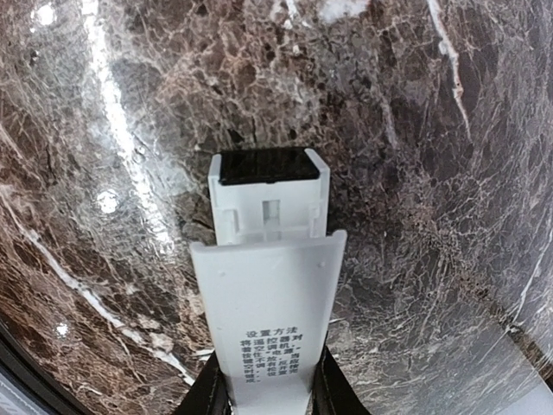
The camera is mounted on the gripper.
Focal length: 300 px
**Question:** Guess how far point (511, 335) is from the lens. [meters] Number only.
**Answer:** 0.181

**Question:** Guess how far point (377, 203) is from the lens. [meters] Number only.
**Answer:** 0.102

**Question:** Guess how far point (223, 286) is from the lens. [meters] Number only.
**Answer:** 0.061

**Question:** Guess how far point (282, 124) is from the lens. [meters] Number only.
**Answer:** 0.086

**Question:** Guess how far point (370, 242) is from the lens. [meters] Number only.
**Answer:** 0.110

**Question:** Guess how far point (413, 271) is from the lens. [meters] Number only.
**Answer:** 0.121

